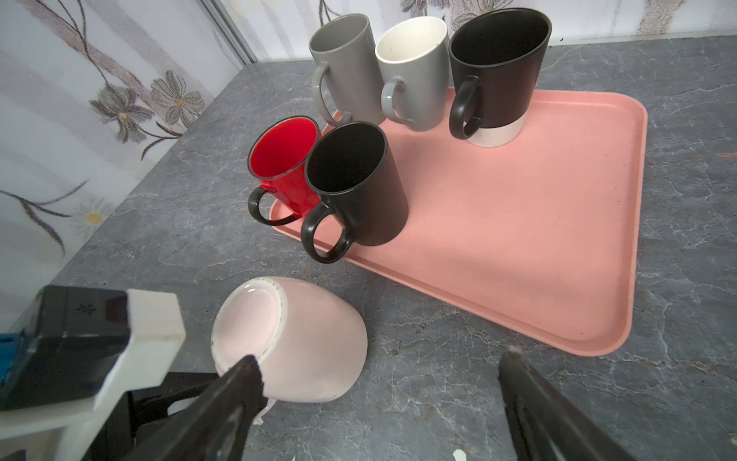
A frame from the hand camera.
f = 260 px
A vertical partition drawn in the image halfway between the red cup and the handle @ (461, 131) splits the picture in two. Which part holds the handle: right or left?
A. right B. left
A
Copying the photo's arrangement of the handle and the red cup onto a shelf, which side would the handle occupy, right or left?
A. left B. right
B
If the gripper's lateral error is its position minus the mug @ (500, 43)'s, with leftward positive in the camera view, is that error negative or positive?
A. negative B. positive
B
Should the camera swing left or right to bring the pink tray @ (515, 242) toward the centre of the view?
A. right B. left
A
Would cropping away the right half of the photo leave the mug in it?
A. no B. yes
A
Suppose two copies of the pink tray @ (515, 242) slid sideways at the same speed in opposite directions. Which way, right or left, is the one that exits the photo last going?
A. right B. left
B
